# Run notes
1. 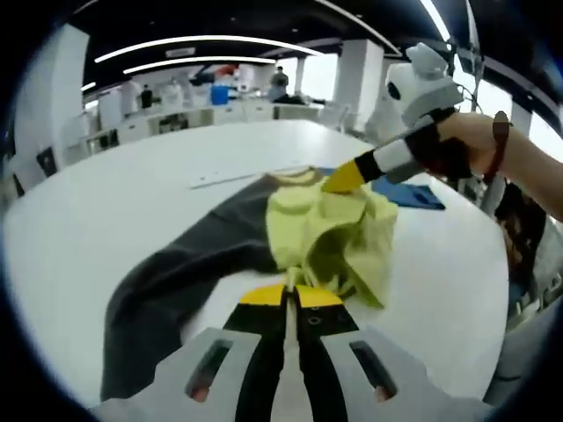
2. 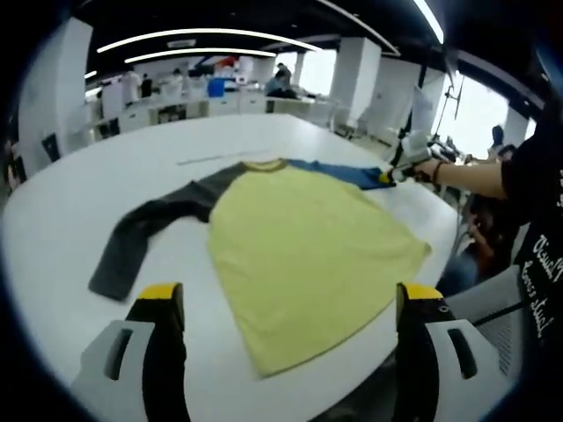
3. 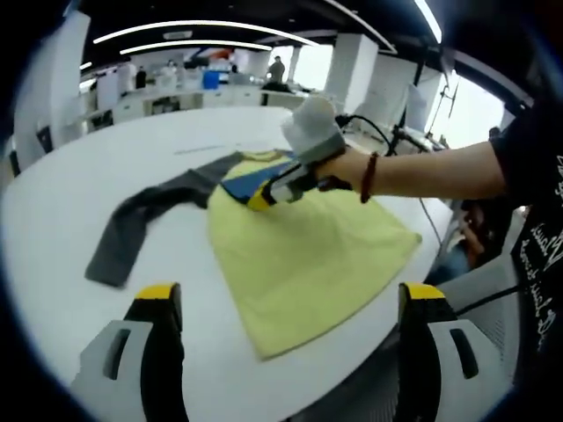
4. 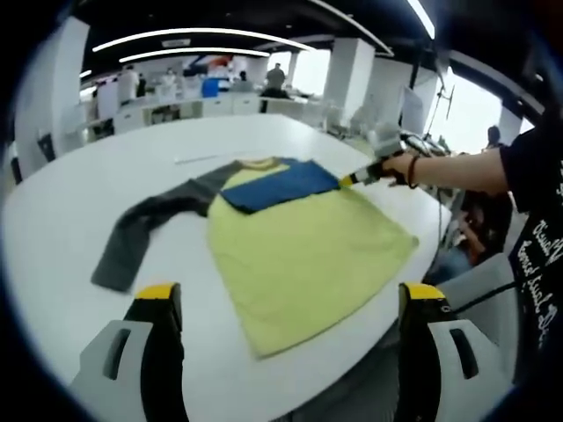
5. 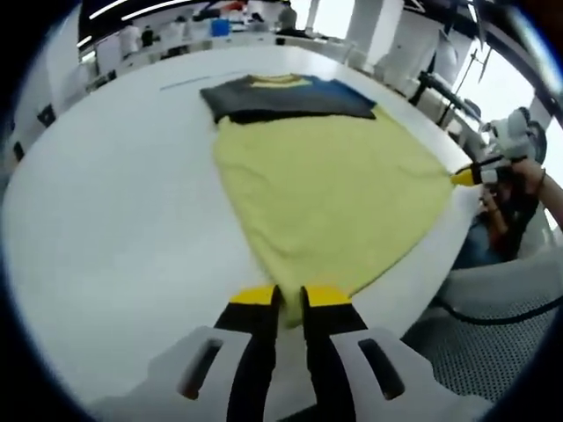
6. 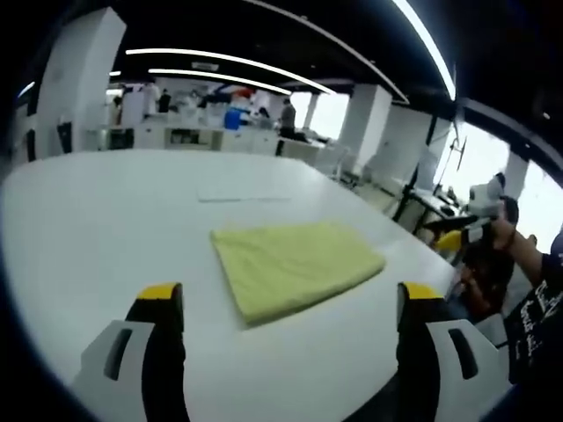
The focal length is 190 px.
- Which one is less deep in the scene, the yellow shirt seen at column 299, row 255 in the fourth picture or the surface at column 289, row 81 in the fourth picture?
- The yellow shirt seen at column 299, row 255 in the fourth picture.
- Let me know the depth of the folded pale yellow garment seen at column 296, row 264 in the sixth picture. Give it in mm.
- 363 millimetres.
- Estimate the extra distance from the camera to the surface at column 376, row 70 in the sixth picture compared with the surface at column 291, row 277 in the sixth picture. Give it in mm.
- 2324 millimetres.
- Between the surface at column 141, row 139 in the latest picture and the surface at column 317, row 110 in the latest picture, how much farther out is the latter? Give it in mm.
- 4245 millimetres.
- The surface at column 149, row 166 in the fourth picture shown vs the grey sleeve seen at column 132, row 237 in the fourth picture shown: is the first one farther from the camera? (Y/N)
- Y.
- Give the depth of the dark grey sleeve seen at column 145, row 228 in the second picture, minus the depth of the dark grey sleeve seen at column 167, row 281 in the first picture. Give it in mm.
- 92 millimetres.
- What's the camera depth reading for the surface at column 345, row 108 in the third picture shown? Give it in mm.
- 3769 millimetres.
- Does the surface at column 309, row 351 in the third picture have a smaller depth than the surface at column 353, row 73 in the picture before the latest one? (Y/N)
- Y.
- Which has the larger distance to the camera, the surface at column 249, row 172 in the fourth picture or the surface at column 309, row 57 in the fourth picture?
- The surface at column 309, row 57 in the fourth picture.
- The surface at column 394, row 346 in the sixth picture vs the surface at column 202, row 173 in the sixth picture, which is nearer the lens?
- The surface at column 394, row 346 in the sixth picture.
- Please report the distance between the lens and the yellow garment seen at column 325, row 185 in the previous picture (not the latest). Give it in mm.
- 182 millimetres.
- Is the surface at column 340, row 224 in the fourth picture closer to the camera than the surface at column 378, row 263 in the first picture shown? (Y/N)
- N.
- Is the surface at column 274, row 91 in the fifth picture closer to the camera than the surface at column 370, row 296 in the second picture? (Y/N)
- N.
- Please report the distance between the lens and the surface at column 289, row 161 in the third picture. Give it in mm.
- 476 millimetres.
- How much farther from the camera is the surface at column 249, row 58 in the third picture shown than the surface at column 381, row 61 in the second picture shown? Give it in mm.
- 1480 millimetres.
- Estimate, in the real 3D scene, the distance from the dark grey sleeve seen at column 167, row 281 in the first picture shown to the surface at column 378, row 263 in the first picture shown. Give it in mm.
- 211 millimetres.
